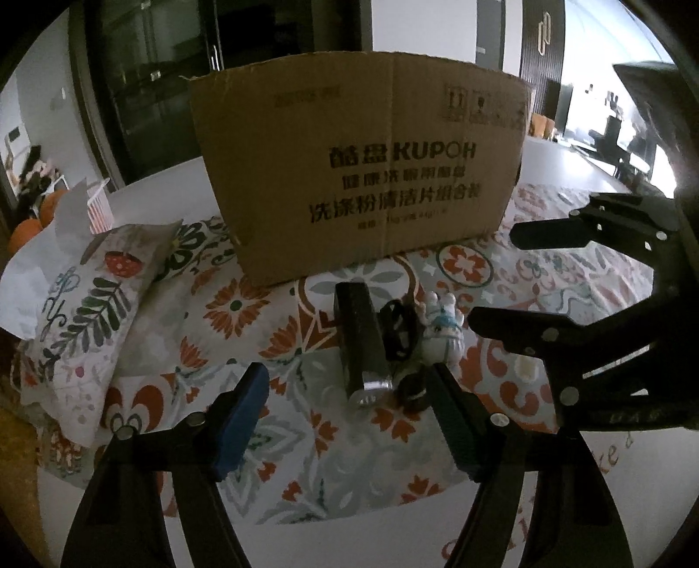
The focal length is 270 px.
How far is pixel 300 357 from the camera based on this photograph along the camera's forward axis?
16.0 cm

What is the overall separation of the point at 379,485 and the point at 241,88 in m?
0.201

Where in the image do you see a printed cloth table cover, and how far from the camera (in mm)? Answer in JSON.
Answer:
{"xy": [245, 306], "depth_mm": 187}

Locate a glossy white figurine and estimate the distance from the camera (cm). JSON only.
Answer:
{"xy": [441, 332], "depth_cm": 13.8}

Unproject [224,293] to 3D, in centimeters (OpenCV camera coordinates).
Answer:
(-9.6, -0.3, 19.6)

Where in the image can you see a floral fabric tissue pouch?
[88,302]

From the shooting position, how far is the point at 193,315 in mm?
184

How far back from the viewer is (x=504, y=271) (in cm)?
19.9

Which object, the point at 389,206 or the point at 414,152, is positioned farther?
the point at 389,206

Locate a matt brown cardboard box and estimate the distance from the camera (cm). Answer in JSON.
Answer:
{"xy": [358, 171], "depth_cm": 14.3}

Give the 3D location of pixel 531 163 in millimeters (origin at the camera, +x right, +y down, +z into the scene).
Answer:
(355, -257, 380)

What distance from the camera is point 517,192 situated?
292mm

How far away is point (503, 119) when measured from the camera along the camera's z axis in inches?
5.20

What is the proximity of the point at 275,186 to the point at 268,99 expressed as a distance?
0.049 metres

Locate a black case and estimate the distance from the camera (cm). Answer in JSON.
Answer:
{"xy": [358, 332], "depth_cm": 13.8}

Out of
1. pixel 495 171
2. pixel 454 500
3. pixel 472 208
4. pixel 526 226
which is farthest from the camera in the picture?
pixel 472 208

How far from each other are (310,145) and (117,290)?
0.180m

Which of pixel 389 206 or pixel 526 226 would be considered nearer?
pixel 526 226

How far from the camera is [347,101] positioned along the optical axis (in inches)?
4.27

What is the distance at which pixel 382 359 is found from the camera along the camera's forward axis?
0.130 meters

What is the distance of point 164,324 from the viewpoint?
0.584 feet

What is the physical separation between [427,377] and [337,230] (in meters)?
0.108
